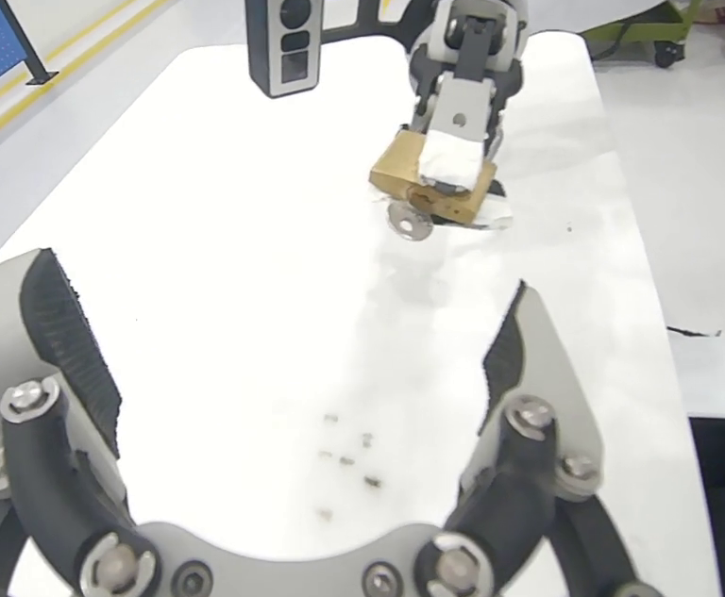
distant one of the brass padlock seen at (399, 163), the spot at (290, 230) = spot at (290, 230)
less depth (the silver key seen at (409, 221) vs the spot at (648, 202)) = silver key seen at (409, 221)
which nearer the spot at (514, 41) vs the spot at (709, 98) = spot at (514, 41)
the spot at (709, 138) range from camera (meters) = 1.429
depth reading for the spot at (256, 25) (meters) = 0.219
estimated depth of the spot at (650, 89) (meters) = 1.609
